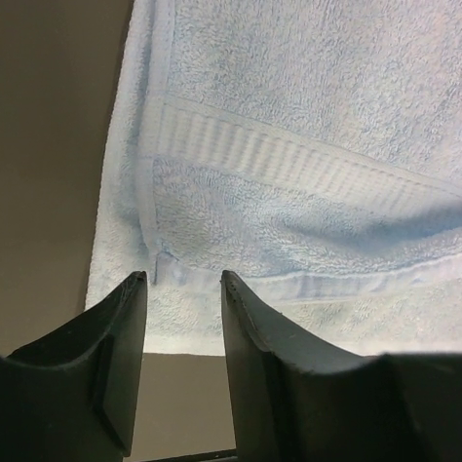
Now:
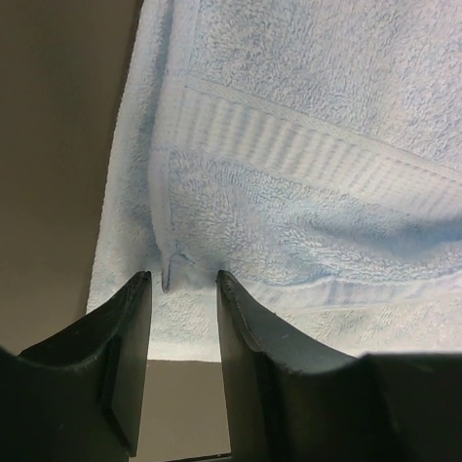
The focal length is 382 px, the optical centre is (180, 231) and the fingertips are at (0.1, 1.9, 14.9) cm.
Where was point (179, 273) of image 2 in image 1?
[165, 269]
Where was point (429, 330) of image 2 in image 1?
[406, 324]
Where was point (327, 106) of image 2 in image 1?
[286, 117]
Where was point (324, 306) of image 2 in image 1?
[297, 299]
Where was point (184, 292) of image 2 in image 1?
[173, 288]
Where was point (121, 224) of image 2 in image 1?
[114, 225]
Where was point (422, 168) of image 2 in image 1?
[378, 169]
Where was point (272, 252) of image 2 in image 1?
[247, 247]
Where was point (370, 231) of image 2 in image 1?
[339, 228]
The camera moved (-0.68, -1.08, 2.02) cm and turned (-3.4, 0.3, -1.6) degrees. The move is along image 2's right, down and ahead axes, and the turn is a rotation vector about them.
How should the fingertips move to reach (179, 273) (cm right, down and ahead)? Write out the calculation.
Match in image 1: (165, 269)
Lens distortion: small
Without the rotation = (165, 269) rotated by (3.4, -0.3, 1.6) degrees = (162, 246)
Shift in y = 246 − 273 = -27 px
Pixels from centre = 246 − 231 = 15 px
Depth = (focal length × move down − pixels from centre × move ahead) ÷ shift = (382 × (-1.08) − 15 × 2.02) ÷ (-27) = (-412.56 − 30.3) ÷ (-27) = -442.86 ÷ (-27) = 16.4 cm
Right of the camera = (x − centre x) × depth ÷ focal length = (179 − 180) × 16.4 ÷ 382 = 0.0 cm
Down from the camera = (y − centre y) × depth ÷ focal length = (273 − 231) × 16.4 ÷ 382 = 1.8 cm
From the fingertips = (right, down, depth) − fingertips = (0.0, 1.8, 16.4) − (0.1, 1.9, 14.9) = (-0.1, -0.1, 1.5) cm
Is that point where the fingertips would close? maybe
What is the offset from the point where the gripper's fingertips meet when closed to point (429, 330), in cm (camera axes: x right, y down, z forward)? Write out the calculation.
Match in image 1: (406, 324)
Lens distortion: small
Without the rotation = (406, 324) rotated by (3.4, -0.3, 1.6) degrees = (398, 306)
Shift in x = 398 − 429 = -31 px
Pixels from centre = 398 − 180 = 218 px
Depth = (focal length × move right − pixels from centre × move ahead) ÷ shift = (382 × (-0.68) − 218 × 2.02) ÷ (-31) = (-259.76 − 440.36) ÷ (-31) = -700.12 ÷ (-31) = 22.6 cm
Right of the camera ≈ 14.9 cm
Down from the camera ≈ 6.0 cm
From the fingertips = (right, down, depth) − fingertips = (14.9, 6.0, 22.6) − (0.1, 1.9, 14.9) = (14.8, 4.1, 7.7) cm
Is that point where the fingertips would close? no
